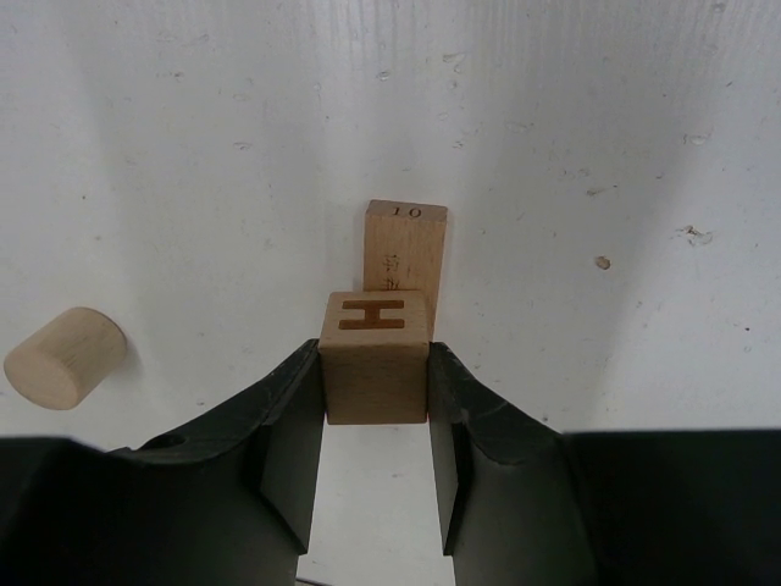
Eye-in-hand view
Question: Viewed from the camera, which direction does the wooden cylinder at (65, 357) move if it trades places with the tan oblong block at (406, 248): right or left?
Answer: right

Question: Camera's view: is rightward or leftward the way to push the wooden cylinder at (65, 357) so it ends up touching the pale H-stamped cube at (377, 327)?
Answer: rightward

